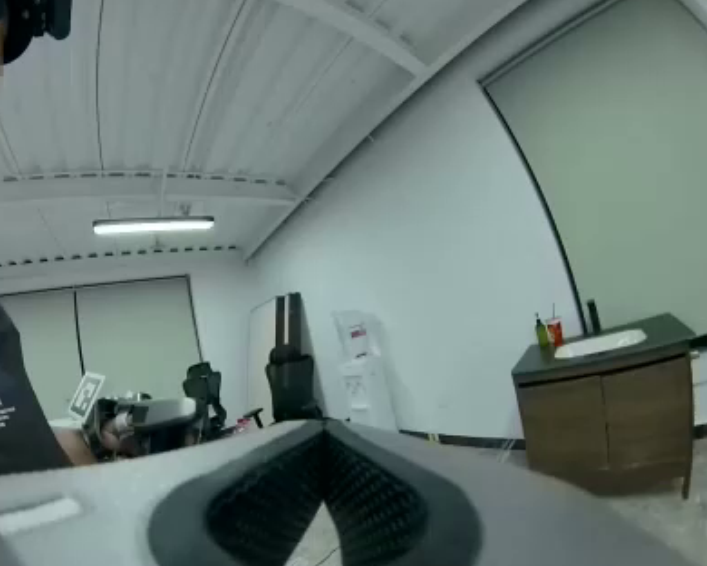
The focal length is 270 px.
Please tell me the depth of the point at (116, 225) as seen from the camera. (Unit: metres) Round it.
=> Around 1.89 m
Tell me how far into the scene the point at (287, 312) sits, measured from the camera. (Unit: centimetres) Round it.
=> Around 317 cm
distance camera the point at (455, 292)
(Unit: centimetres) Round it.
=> Around 189 cm
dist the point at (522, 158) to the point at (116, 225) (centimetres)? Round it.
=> Around 319 cm
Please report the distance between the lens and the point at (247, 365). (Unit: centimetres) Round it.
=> Around 377 cm
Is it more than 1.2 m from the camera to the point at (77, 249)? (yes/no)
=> Yes
